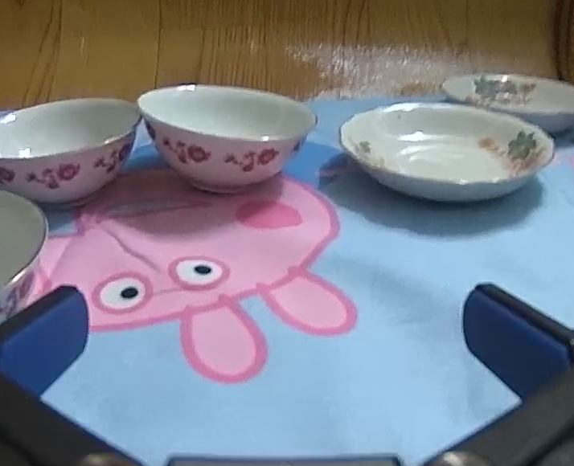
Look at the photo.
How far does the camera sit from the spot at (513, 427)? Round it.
7 cm
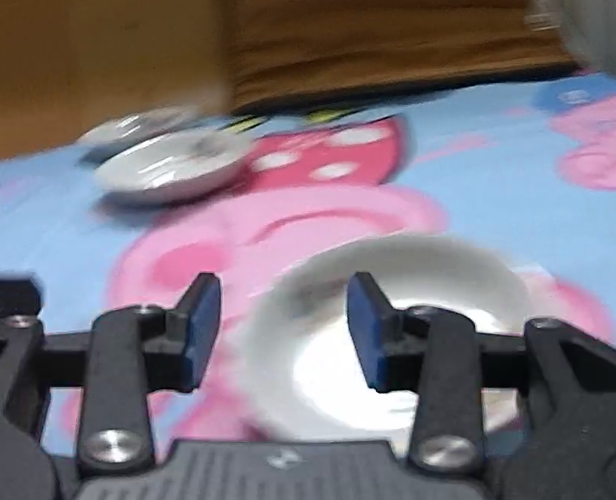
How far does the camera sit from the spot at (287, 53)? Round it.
58 cm
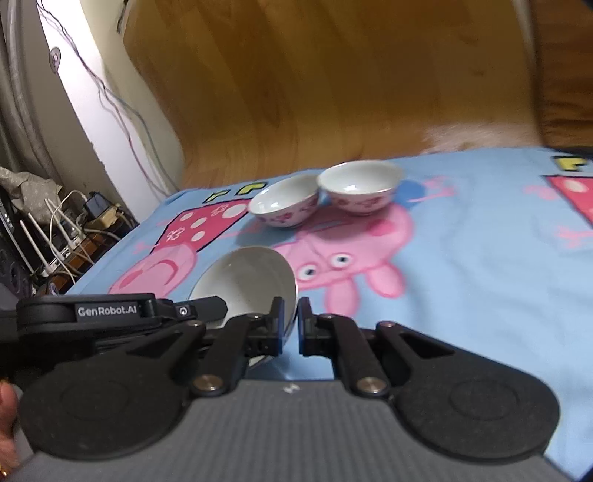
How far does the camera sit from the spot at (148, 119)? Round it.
63 cm
